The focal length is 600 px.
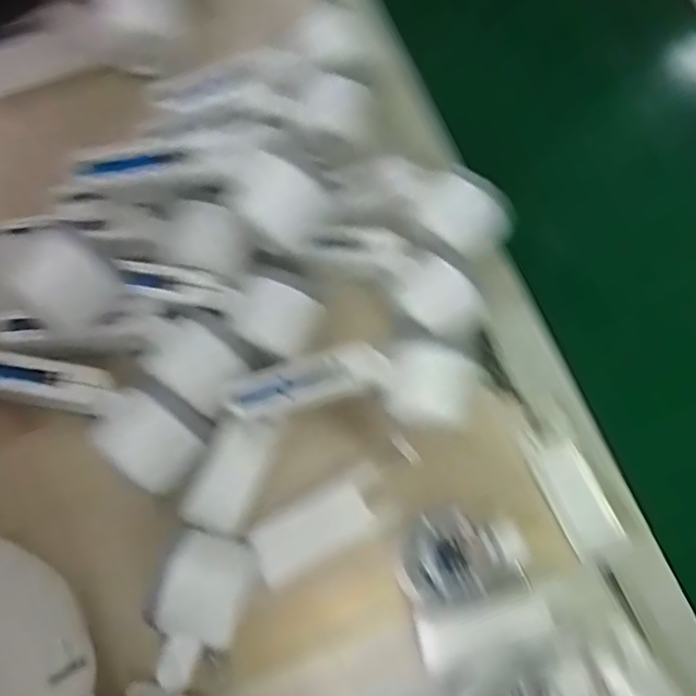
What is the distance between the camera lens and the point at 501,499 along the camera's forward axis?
411 mm

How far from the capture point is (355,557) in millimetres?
402

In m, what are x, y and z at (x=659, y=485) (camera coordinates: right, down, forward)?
(0.314, 0.139, 0.606)

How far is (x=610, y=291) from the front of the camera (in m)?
0.60

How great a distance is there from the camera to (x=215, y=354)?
383 millimetres

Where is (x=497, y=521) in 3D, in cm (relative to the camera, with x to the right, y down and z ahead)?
(10.1, 11.7, 40.5)

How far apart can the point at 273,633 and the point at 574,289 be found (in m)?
0.43

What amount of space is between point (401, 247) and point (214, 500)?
21.3 centimetres

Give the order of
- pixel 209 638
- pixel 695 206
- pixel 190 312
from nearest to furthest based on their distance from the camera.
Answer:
1. pixel 209 638
2. pixel 190 312
3. pixel 695 206

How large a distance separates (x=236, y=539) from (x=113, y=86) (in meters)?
0.36

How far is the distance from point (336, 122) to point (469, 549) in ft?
1.02

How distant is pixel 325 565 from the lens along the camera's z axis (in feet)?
1.31

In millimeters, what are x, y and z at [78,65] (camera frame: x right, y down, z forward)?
(-202, -212, 452)

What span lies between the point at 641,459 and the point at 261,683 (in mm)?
435

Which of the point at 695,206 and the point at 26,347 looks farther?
the point at 695,206

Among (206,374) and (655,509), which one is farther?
(655,509)

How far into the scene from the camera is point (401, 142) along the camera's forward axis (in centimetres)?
47.1

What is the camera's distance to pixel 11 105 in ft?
1.47

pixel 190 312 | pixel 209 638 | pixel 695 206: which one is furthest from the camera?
pixel 695 206

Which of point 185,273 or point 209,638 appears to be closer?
point 209,638

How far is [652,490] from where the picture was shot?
60.9cm

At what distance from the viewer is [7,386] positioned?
0.37 m

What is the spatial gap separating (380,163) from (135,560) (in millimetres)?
316
